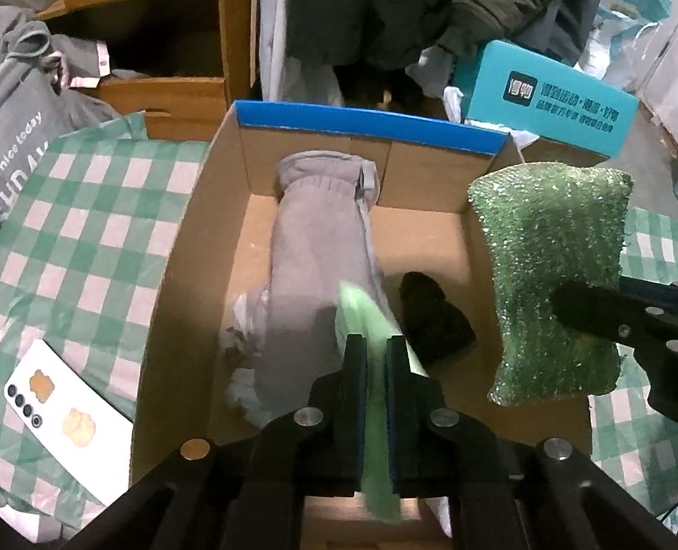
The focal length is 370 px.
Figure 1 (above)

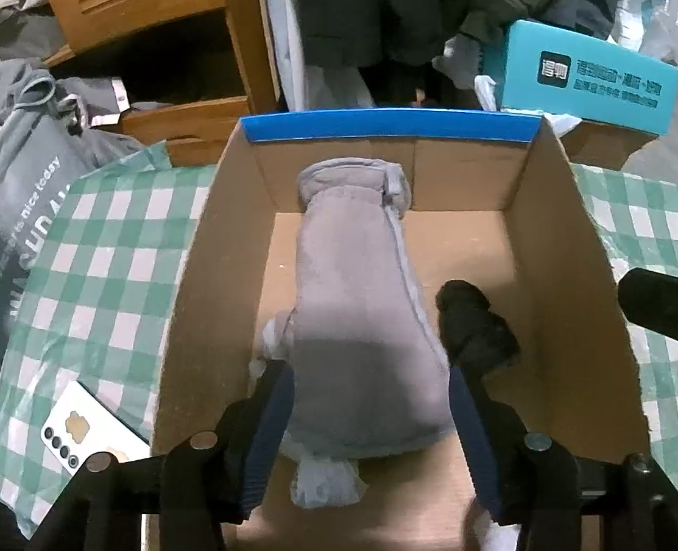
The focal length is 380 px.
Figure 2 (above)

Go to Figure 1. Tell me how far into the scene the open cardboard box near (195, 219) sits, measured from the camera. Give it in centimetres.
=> approx. 21.9 cm
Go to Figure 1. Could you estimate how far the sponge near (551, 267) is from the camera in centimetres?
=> approx. 12.8 cm
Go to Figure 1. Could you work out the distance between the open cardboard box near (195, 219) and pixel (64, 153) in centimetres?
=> approx. 30.4 cm
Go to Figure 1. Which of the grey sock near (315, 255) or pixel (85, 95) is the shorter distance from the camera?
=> the grey sock near (315, 255)
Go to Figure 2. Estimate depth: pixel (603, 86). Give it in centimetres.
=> approx. 40.7 cm
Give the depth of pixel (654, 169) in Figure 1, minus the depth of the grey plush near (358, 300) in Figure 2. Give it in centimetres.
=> 83.9 cm
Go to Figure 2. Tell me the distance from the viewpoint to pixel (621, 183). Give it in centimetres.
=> approx. 30.8 cm
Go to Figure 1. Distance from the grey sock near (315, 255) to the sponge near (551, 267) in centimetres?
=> approx. 16.1 cm
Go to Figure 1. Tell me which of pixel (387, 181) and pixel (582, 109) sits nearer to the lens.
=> pixel (387, 181)
